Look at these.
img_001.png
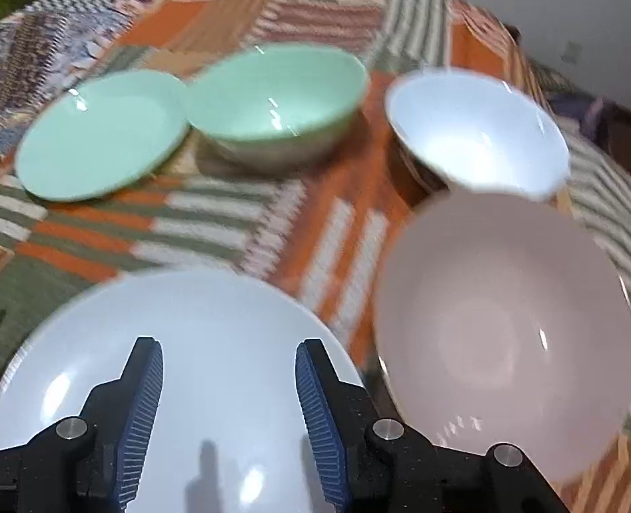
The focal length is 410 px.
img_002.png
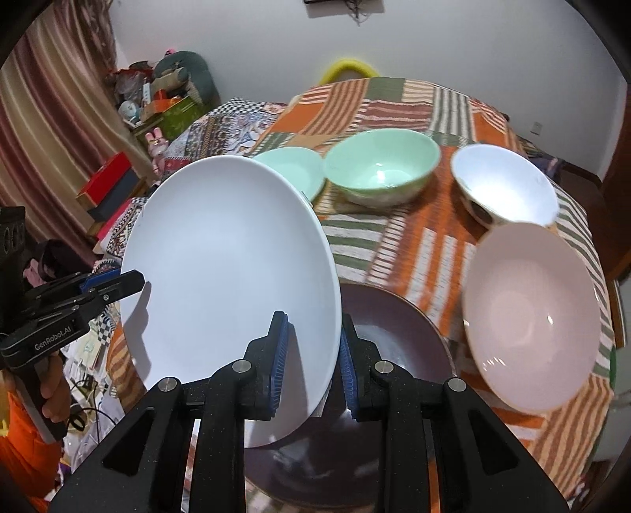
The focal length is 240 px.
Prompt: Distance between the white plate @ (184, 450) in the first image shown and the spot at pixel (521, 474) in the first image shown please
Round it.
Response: 0.17 m.

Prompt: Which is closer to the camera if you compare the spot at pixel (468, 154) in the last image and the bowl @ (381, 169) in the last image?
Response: The spot at pixel (468, 154) in the last image.

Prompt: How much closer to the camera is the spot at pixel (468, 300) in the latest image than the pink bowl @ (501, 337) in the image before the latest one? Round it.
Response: 0.08 m.

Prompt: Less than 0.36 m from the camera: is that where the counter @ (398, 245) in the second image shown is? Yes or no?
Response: Yes.

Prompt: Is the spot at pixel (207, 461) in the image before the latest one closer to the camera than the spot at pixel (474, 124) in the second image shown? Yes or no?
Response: Yes.

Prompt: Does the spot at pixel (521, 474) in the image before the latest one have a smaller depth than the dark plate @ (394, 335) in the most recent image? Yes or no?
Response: Yes.

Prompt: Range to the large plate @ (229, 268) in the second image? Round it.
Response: 0.15 m.

